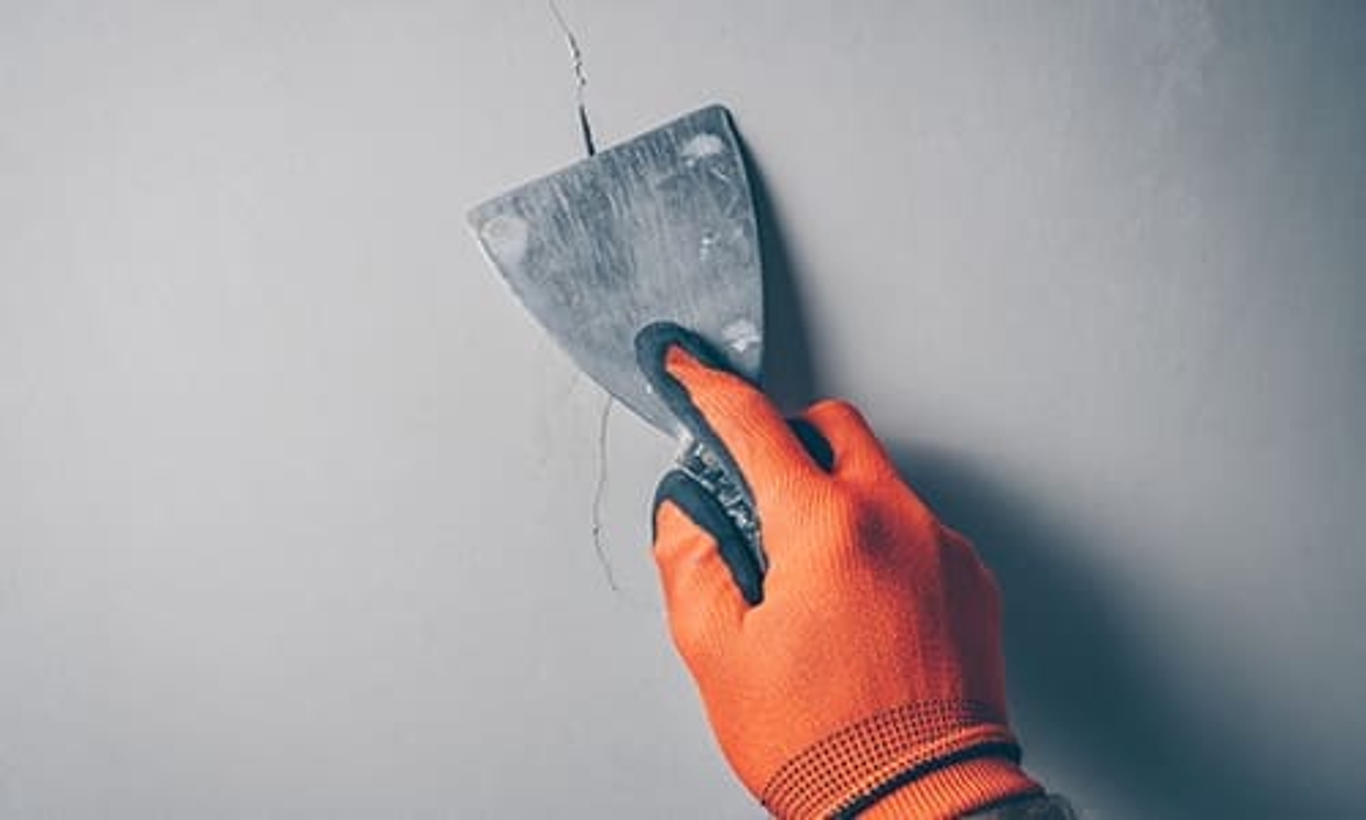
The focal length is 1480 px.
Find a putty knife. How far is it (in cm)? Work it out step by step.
Position in the image: (646, 266)
Opposite edges: (596, 157), (760, 567)
Apparent span = sqrt((760 - 596)^2 + (567 - 157)^2) = 442 px
Physical span: about 14.2 cm
Distance from the camera = focal length * physical span / apparent span = 1480 * 14.2 / 442 = 47.5 cm
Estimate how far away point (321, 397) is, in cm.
47.6
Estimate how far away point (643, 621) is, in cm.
51.1
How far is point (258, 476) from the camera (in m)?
0.479
